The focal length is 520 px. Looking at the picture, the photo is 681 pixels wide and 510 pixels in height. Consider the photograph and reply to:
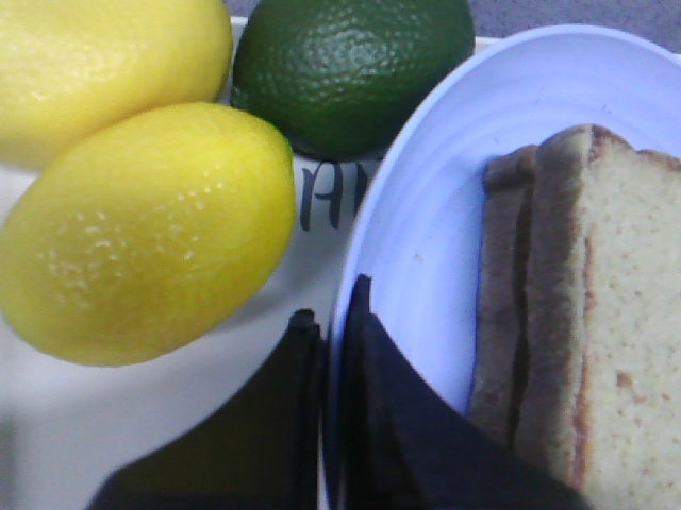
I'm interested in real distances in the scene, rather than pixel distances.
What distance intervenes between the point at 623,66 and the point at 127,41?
0.526 ft

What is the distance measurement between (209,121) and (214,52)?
0.03 meters

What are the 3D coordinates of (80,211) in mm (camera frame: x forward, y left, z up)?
(115, 57, 4)

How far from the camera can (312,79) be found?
157 millimetres

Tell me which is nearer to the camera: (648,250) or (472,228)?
(648,250)

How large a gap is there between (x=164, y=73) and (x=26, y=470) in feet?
0.35

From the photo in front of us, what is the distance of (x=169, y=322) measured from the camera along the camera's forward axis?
4.88 inches

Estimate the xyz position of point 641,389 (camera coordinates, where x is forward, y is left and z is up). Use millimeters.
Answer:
(137, -78, -41)

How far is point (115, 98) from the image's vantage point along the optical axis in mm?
127

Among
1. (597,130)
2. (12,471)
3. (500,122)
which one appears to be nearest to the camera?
(12,471)

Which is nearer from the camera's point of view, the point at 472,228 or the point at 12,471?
the point at 12,471

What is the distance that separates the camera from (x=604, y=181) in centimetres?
15.6

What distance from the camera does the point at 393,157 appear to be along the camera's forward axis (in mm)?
137

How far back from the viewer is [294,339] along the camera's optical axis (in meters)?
0.11

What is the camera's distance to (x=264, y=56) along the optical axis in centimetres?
15.9

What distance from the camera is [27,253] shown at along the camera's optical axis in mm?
112

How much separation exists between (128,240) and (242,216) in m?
0.03

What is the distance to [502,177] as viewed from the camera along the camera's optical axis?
0.612 ft

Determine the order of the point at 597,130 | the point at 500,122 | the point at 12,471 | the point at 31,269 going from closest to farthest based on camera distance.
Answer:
the point at 31,269 → the point at 12,471 → the point at 597,130 → the point at 500,122

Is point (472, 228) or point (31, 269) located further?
point (472, 228)

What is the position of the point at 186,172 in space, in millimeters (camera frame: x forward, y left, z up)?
(124, 37, 14)

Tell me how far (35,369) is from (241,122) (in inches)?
3.47

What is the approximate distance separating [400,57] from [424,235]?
6.0 centimetres
